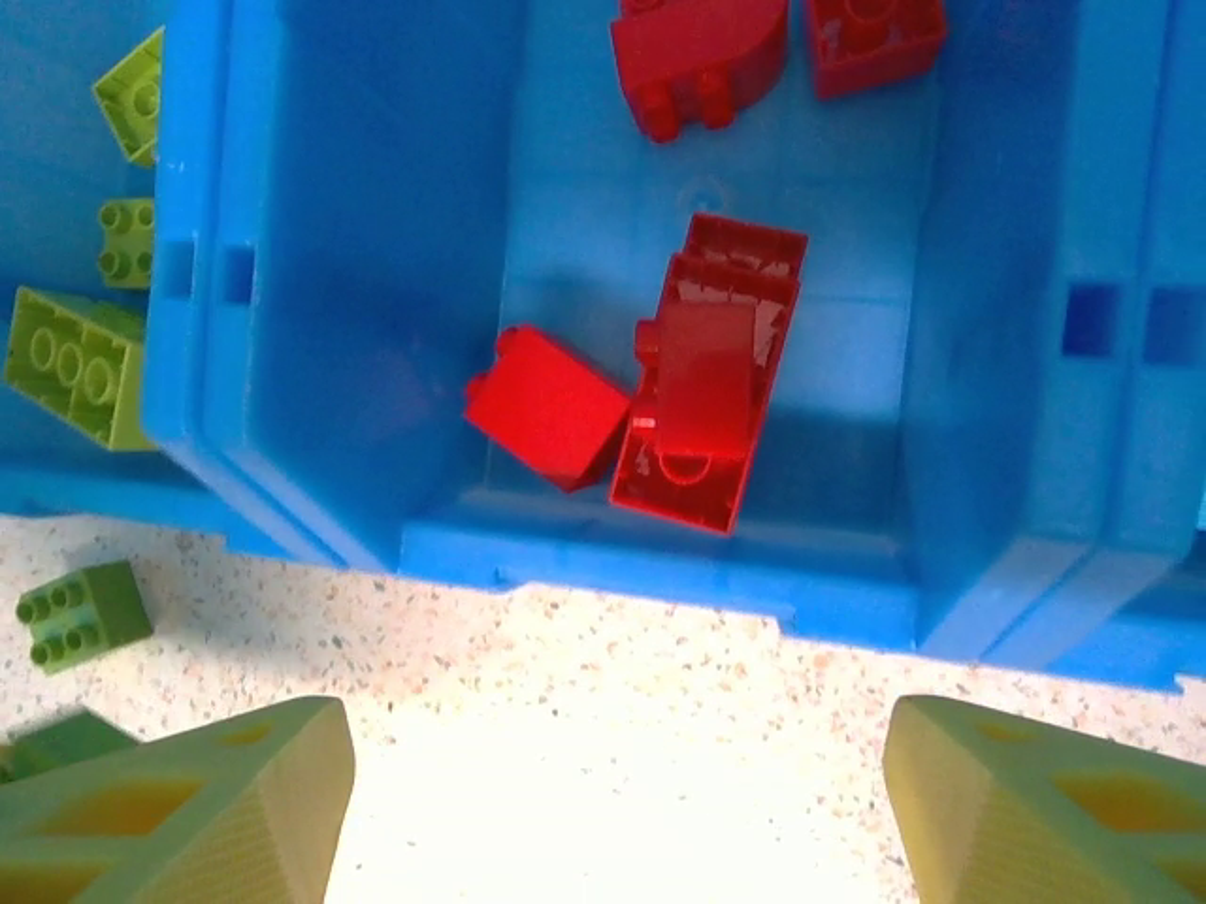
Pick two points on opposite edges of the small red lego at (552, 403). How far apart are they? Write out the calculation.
Real size ≈ 3.2 cm
Endpoints: (516, 457), (582, 360)
Size in pixels = √((582 - 516)² + (457 - 360)²) = 117 px
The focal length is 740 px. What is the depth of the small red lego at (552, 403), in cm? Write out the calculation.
Depth = focal length · real size / size in pixels = 740 · 3.2 / 117 = 20.2 cm
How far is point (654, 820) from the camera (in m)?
0.235
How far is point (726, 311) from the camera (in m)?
0.166
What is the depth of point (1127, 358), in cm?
10.6
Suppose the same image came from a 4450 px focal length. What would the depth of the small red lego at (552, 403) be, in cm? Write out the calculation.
Depth = focal length · real size / size in pixels = 4450 · 3.2 / 117 = 121.7 cm
